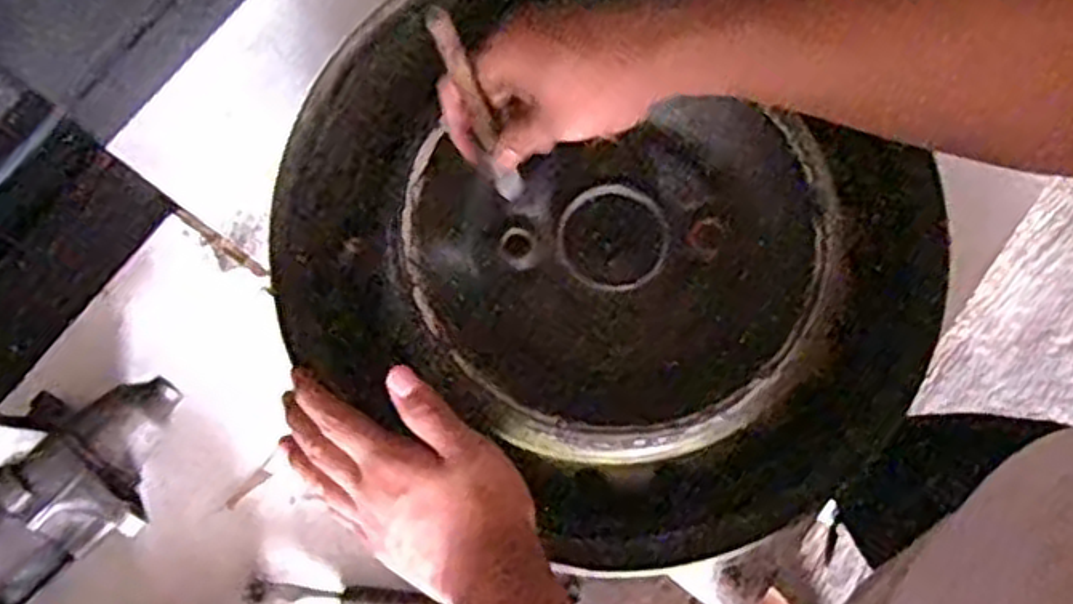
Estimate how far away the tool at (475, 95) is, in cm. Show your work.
Edge pixels: (432, 10), (516, 201)
True size across the view ≈ 10.8 cm
Apparent size = √((516 - 432)² + (201 - 10)²) = 209 px
Focal length ≈ 1000 px
Depth = focal length × true size / apparent size = 1000 × 10.8 / 209 = 51.7 cm
